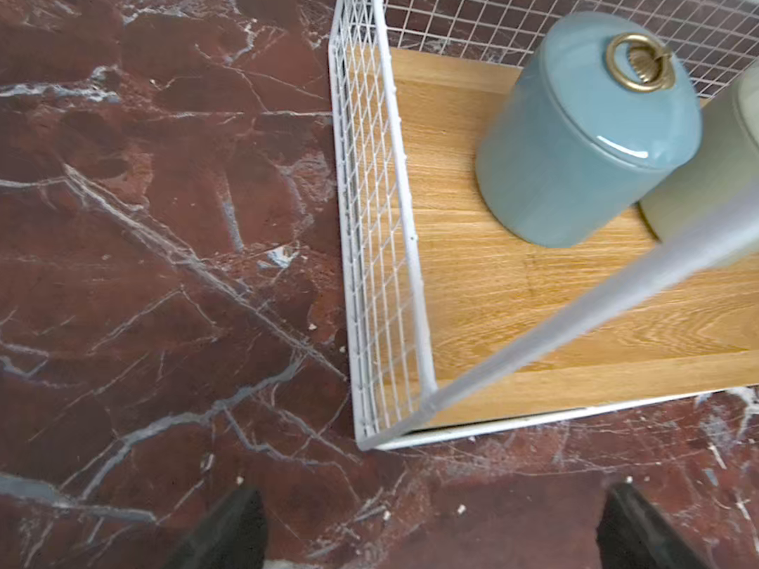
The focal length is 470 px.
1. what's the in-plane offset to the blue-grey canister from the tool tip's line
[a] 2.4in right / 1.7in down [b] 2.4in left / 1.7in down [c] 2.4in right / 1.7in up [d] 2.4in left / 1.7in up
[c] 2.4in right / 1.7in up
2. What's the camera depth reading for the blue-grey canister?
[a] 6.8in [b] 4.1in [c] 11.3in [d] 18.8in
[a] 6.8in
